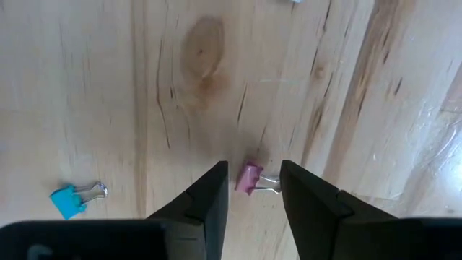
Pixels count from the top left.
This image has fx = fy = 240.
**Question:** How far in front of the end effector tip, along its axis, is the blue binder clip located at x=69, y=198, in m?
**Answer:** 0.005 meters from the fingertips.

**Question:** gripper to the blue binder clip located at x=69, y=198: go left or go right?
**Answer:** Left, as far as I can tell.

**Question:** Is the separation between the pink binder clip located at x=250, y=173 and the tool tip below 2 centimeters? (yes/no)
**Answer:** Yes.

